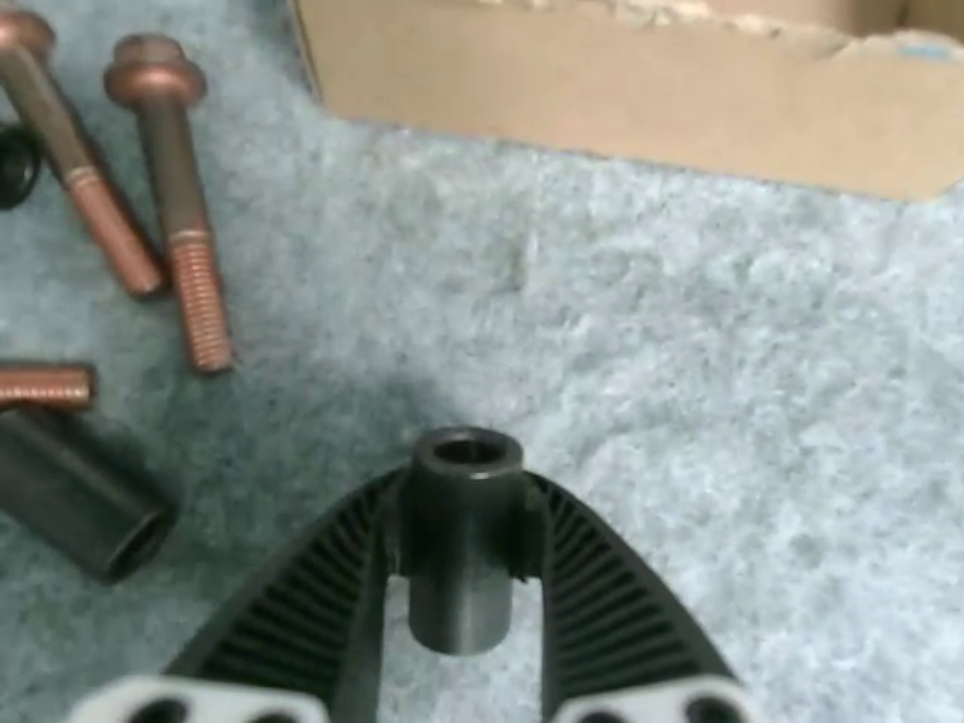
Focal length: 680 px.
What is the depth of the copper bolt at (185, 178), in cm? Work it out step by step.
Real size ~ 6.0 cm
Opposite edges: (140, 34), (225, 306)
Apparent size = sqrt((225 - 140)**2 + (306 - 34)**2) = 285 px
Distance from the camera = focal length * real size / apparent size = 680 * 6.0 / 285 = 14.3 cm
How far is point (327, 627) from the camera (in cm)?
8.7
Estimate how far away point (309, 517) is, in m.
0.134
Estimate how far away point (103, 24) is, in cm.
15.7
